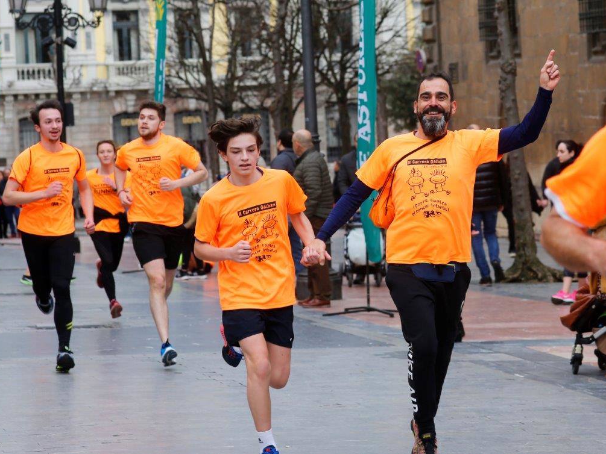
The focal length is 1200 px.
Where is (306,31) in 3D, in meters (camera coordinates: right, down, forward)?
(0.04, -2.33, 14.21)

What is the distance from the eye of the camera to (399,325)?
11.6 metres

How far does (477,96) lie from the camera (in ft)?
91.2

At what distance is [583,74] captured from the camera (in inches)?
902

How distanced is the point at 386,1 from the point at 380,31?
1834 mm

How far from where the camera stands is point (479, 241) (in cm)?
1502

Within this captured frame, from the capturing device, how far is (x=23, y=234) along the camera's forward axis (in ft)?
30.3

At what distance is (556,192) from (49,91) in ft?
180

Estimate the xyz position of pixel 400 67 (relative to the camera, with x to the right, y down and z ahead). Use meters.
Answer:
(3.75, -6.15, 45.94)

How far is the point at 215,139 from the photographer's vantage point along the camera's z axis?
19.7 ft

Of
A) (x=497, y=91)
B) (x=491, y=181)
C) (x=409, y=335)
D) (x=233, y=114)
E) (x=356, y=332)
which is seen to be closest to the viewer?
(x=409, y=335)

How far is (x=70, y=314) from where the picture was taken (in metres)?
9.18

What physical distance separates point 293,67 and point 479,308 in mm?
26767

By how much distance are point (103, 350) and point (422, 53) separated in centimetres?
2122

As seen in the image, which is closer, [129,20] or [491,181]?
[491,181]

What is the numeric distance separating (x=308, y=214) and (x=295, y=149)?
2.62ft

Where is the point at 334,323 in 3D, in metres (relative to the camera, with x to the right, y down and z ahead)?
(0.32, 0.96, 11.86)

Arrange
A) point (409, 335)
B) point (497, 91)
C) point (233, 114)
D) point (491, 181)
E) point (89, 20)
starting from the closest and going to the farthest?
1. point (409, 335)
2. point (491, 181)
3. point (497, 91)
4. point (233, 114)
5. point (89, 20)

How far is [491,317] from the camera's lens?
1216 centimetres

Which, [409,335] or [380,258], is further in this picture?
[380,258]

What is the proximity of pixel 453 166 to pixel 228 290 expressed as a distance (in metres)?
1.26

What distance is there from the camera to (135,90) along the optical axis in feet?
184
